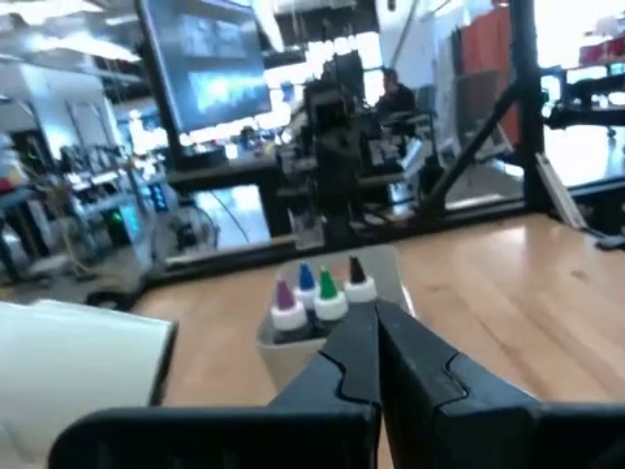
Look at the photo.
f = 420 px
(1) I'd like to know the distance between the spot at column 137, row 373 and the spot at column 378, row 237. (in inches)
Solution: about 22 inches
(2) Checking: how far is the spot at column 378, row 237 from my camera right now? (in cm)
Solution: about 77 centimetres
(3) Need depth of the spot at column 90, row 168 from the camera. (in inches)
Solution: about 177 inches
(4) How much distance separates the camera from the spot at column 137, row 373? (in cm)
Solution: about 28 centimetres
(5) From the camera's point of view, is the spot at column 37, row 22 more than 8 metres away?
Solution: no
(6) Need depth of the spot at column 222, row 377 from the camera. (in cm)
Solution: about 46 centimetres
